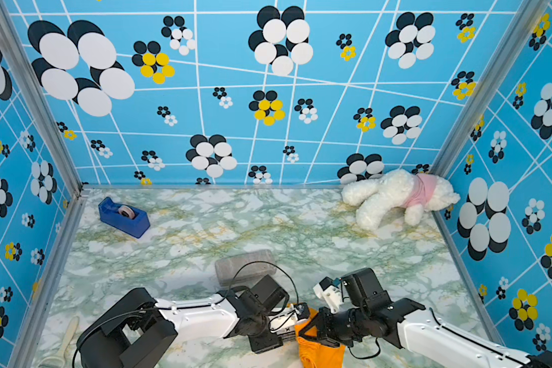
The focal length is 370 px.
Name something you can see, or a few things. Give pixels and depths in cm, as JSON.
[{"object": "blue tape dispenser", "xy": [133, 222], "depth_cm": 106.4}, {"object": "white plush toy pink shirt", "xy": [415, 193], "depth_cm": 107.6}]
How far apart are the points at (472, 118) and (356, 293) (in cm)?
67.2
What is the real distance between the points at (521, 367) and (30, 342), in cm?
98.5
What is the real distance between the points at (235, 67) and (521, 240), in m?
0.81
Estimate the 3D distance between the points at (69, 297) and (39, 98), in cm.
53.7
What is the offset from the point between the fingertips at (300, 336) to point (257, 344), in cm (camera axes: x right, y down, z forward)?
-10.0, 0.8, -3.4
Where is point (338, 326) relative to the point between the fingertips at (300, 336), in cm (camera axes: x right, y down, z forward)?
6.2, -4.8, -9.0
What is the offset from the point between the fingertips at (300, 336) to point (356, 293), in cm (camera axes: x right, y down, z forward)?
8.6, -12.0, -12.1
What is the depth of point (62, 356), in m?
0.87
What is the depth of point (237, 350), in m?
0.89
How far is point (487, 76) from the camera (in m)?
0.94
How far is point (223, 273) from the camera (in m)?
0.98
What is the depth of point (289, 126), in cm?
109.6
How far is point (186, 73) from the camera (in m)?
0.97
